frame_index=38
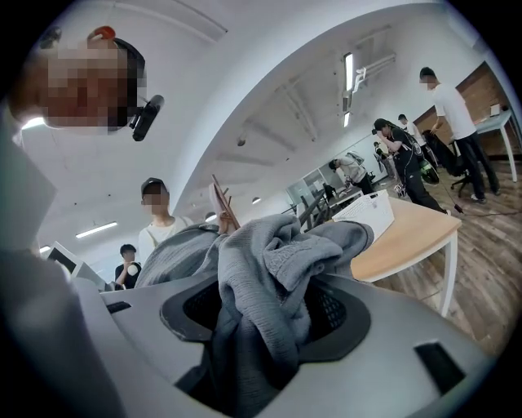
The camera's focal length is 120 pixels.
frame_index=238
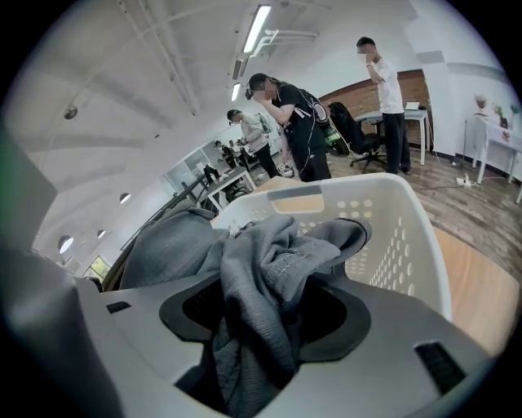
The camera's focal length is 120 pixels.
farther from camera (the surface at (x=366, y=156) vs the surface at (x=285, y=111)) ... surface at (x=366, y=156)
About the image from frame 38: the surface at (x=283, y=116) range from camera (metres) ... 2.95
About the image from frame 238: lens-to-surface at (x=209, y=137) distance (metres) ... 4.84
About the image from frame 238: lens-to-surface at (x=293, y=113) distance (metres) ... 0.81
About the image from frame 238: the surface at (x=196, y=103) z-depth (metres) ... 3.26
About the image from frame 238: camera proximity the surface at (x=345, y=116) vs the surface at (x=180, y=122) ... surface at (x=345, y=116)
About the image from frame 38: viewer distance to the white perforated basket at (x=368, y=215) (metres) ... 0.53
